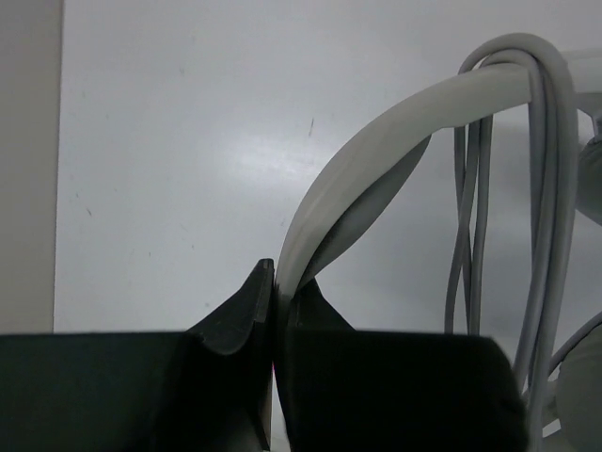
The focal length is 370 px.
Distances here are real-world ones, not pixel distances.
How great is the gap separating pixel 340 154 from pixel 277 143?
28.7 centimetres

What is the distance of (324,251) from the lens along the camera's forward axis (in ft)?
0.354

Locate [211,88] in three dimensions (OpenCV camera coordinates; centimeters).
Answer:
(-9.5, -14.9, 38.8)

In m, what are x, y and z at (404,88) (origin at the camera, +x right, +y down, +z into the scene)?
(0.098, -0.132, 0.346)

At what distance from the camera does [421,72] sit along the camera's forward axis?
0.340 m

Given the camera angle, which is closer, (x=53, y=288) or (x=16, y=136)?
(x=16, y=136)

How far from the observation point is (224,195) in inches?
15.83

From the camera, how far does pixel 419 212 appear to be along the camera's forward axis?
1.178 ft

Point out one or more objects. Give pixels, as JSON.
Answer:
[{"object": "thin grey cable", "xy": [546, 169]}]

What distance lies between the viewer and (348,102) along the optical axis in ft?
1.178

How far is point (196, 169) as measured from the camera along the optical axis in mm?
405

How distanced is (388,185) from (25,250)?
470mm

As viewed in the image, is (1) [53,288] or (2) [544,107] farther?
(1) [53,288]

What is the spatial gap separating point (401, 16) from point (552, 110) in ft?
0.967

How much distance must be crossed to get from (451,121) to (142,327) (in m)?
0.451

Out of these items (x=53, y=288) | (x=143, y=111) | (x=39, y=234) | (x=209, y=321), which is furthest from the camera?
(x=53, y=288)

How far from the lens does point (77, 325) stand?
47.3 centimetres

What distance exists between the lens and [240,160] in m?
0.392
